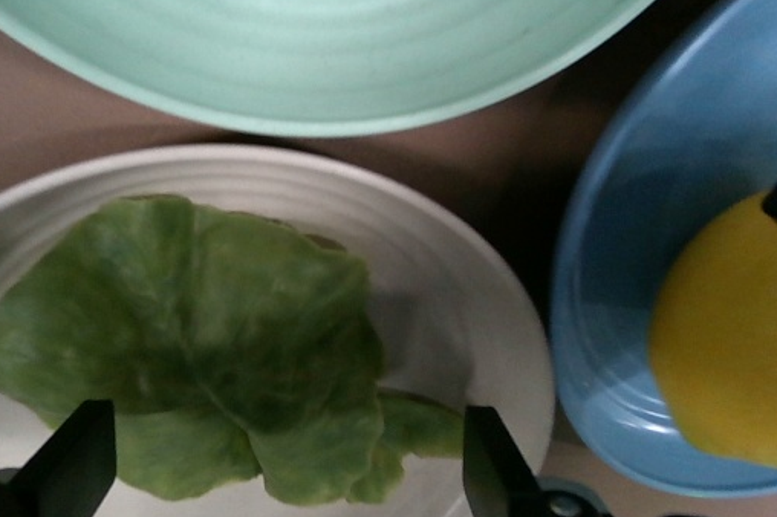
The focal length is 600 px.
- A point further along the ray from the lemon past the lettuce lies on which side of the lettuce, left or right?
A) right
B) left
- B) left
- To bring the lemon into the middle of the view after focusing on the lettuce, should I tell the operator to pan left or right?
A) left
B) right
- B) right
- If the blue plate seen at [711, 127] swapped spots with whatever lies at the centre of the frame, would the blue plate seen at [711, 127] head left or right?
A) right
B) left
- B) left
